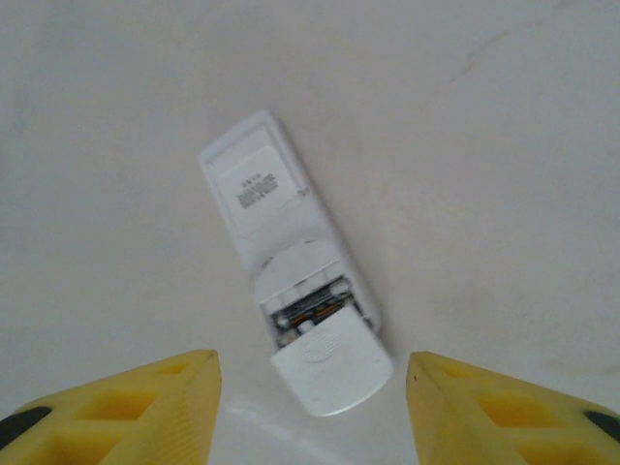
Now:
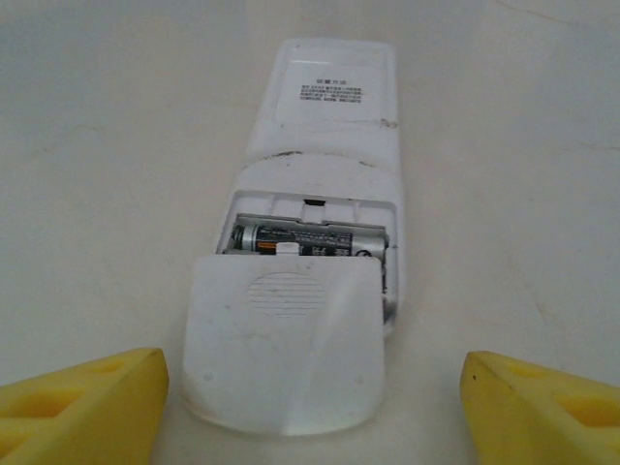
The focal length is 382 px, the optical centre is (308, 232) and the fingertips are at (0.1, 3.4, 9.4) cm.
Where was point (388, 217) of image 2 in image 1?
[341, 266]
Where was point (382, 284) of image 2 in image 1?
[358, 312]
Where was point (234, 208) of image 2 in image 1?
[265, 312]
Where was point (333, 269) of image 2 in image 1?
[335, 323]
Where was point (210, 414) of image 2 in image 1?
[325, 413]
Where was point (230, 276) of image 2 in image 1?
[292, 355]
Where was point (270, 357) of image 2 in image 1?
[333, 377]
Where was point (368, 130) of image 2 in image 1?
[295, 207]
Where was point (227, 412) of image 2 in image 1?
[332, 408]
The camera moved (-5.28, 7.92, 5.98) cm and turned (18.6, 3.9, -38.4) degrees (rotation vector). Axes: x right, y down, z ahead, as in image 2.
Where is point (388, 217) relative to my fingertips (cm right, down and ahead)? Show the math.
Match in image 1: (341, 266)
Lens distortion: small
With the camera's turn undone = (341, 266) rotated by (-18.6, -3.9, 38.4) degrees = (245, 396)
Parallax in y = 396 - 217 = 179 px
Pixels from centre = 396 - 232 = 164 px
Depth = (focal length * move down - pixels from centre * move ahead) / parallax = (382 * 7.92 - 164 * 5.98) / 179 = (3025.44 - 980.72) / 179 = 2044.72 / 179 = 11.4 cm
Right of the camera = (x - centre x) * depth / focal length = (388 - 308) * 11.4 / 382 = 2.4 cm
Down from the camera = (y - centre y) * depth / focal length = (217 - 232) * 11.4 / 382 = -0.4 cm
From the fingertips = (right, down, depth) - fingertips = (2.4, -0.4, 11.4) - (0.1, 3.4, 9.4) = (2.3, -3.8, 2.0) cm
If I closed now, would that point be between the fingertips? no
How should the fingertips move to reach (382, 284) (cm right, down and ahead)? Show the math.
Match in image 1: (358, 312)
Lens distortion: small
With the camera's turn undone = (358, 312) rotated by (-18.6, -3.9, 38.4) degrees = (226, 454)
Parallax in y = 454 - 284 = 170 px
Pixels from centre = 454 - 232 = 222 px
Depth = (focal length * move down - pixels from centre * move ahead) / parallax = (382 * 7.92 - 222 * 5.98) / 170 = (3025.44 - 1327.56) / 170 = 1697.88 / 170 = 10.0 cm
Right of the camera = (x - centre x) * depth / focal length = (382 - 308) * 10.0 / 382 = 1.9 cm
Down from the camera = (y - centre y) * depth / focal length = (284 - 232) * 10.0 / 382 = 1.4 cm
From the fingertips = (right, down, depth) - fingertips = (1.9, 1.4, 10.0) - (0.1, 3.4, 9.4) = (1.8, -2.0, 0.6) cm
If I closed now, would that point be between the fingertips? maybe
